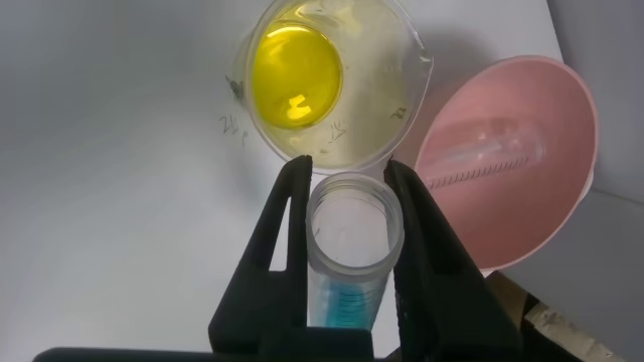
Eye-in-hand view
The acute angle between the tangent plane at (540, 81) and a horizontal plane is 67 degrees.
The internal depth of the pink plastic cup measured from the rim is 6.0 centimeters.
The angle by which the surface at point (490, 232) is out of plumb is 19 degrees.
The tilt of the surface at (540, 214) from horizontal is 65 degrees.
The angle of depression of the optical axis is 66 degrees.
